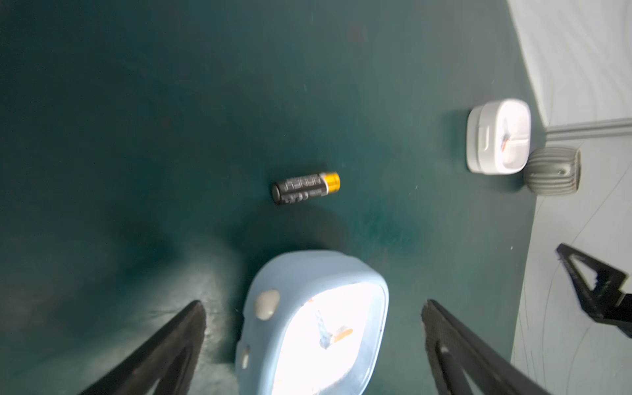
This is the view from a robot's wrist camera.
The approach-axis offset between the TCP and the battery is 2.5 inches.
Seen from the wrist camera, the battery sits off the gripper axis vertically, at 1.0 inches up.
Measured against the claw, the battery lies left.
